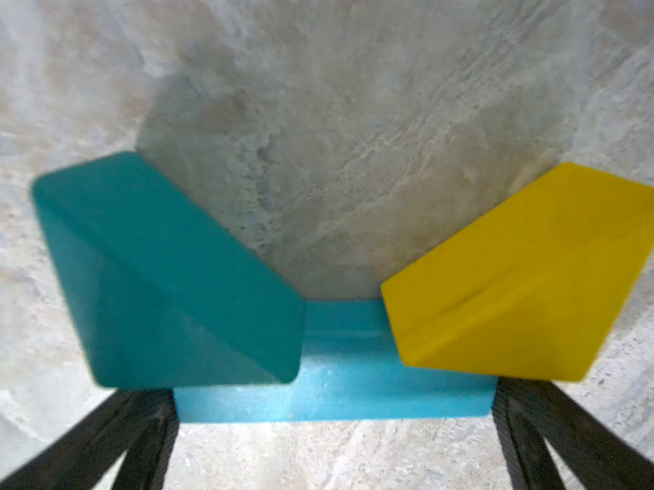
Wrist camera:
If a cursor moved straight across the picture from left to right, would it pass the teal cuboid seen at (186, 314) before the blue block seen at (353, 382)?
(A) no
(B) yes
(B)
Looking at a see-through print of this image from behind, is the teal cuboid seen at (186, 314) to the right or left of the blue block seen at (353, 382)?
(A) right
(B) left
(A)
